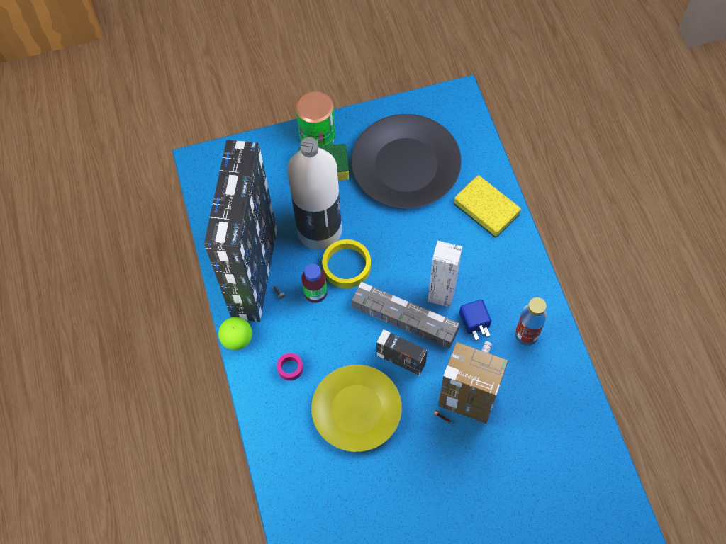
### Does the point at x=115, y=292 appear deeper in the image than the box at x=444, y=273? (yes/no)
yes

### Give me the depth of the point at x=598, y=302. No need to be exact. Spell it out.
two hundred sixty-two centimetres

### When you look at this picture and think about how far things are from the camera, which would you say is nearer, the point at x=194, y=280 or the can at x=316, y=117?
the can at x=316, y=117

